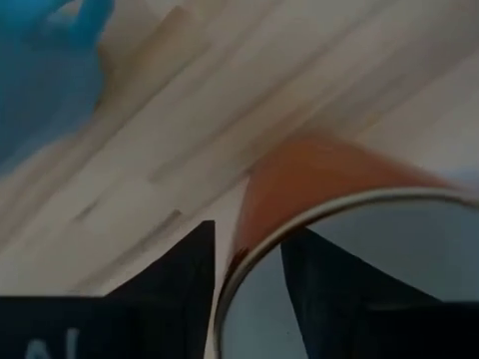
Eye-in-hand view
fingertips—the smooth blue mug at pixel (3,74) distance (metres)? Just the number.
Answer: 0.093
